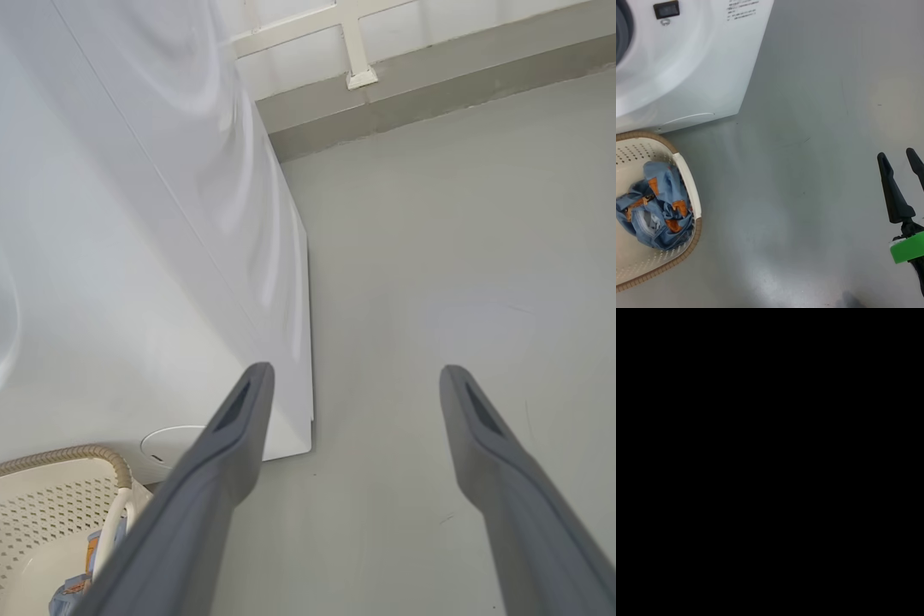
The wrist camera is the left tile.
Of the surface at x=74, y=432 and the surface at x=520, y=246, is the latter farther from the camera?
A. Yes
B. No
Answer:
A. Yes
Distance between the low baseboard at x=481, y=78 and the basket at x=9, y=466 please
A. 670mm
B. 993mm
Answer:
B. 993mm
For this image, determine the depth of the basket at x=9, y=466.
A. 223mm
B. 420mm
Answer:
B. 420mm
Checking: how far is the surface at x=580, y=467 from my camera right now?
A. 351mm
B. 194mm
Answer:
A. 351mm
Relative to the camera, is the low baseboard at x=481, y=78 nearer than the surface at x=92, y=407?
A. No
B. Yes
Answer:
A. No
